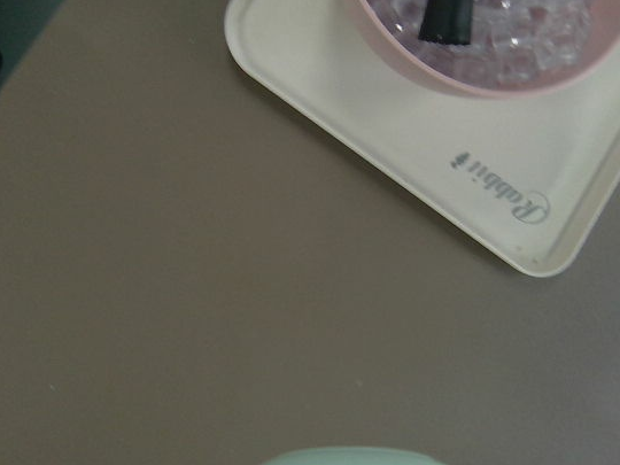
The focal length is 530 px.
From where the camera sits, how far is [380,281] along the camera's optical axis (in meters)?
0.395

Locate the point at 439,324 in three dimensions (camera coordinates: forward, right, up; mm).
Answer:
(404, 98, -70)

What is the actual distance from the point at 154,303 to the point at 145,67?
160 mm

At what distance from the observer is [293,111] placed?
382 mm

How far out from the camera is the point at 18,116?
34.9 centimetres

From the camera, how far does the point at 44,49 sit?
1.152 feet

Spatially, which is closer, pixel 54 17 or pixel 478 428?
pixel 54 17

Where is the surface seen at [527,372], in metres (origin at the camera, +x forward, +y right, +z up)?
(0.418, 0.171, -0.110)

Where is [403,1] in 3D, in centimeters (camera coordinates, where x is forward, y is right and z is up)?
(33.8, 5.8, 14.4)

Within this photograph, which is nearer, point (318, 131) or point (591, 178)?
point (318, 131)

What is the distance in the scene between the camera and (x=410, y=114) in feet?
1.292

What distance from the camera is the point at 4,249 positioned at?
13.71 inches

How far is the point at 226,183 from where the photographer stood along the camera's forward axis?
0.374 meters

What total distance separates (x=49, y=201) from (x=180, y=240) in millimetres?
88

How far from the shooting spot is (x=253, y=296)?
37.8 cm

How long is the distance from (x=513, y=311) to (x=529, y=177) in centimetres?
10.5

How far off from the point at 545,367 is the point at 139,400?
0.310 meters

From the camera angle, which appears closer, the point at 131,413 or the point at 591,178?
the point at 131,413

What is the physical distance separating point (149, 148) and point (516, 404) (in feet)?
1.102

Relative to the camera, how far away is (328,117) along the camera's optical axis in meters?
0.383

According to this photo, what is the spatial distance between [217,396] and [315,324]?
0.281 feet
